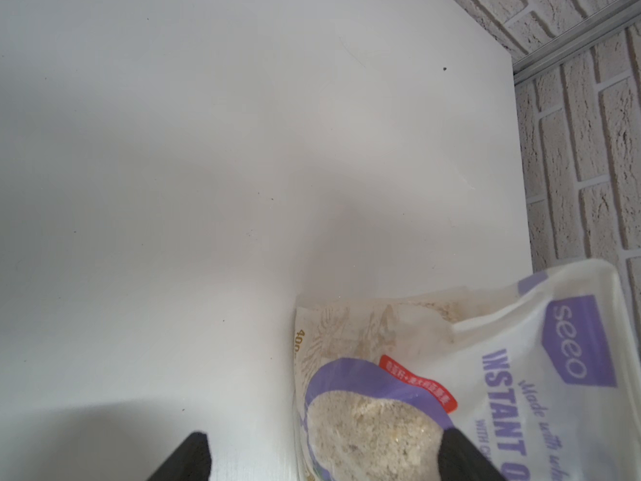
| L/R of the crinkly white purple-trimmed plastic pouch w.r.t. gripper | Right. |
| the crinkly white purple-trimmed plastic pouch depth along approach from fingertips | 4.8 centimetres. |
